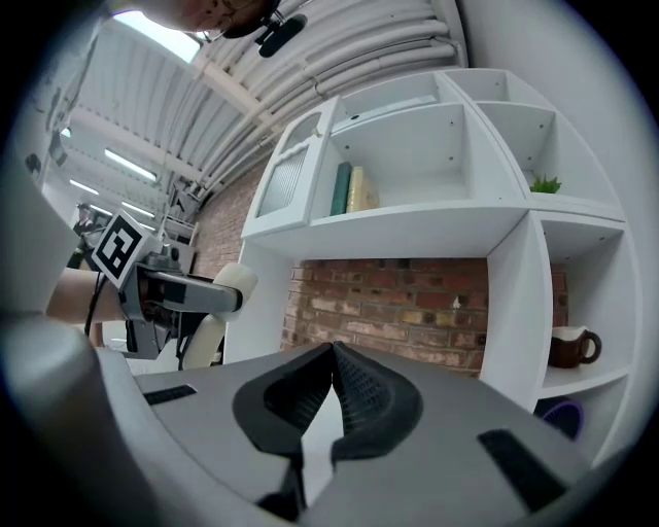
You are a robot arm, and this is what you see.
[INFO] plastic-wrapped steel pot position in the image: Not visible.
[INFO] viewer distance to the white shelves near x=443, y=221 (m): 0.236
